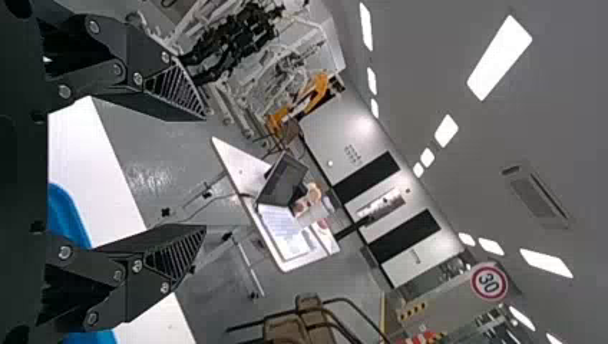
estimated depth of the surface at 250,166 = 145.8 centimeters
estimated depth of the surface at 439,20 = 341.5 centimeters
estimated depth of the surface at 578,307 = 450.3 centimeters
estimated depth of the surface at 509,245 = 564.1 centimeters
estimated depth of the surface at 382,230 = 912.5 centimeters
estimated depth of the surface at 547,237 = 407.4 centimeters
